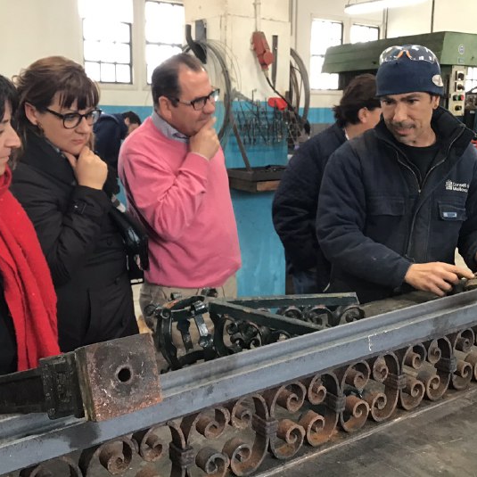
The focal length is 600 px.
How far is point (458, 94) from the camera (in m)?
4.21
